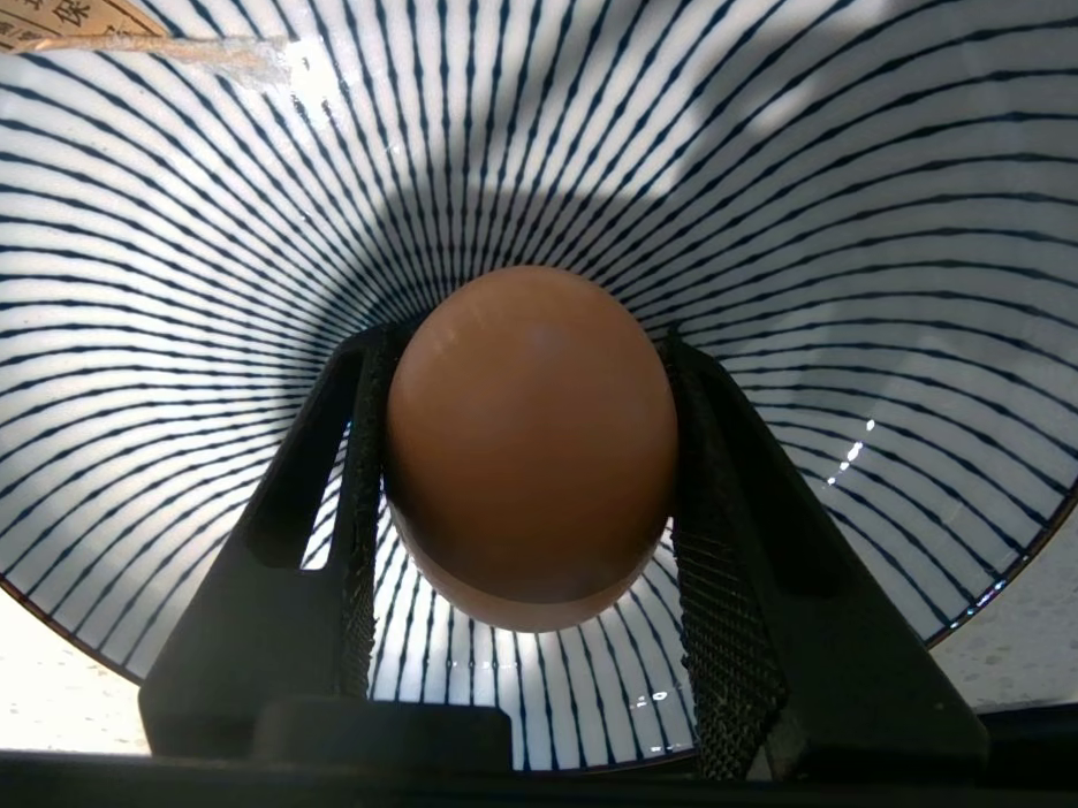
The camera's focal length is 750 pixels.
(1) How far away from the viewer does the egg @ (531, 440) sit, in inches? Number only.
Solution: 3.9
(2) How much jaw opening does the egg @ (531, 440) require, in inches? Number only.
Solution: 1.6
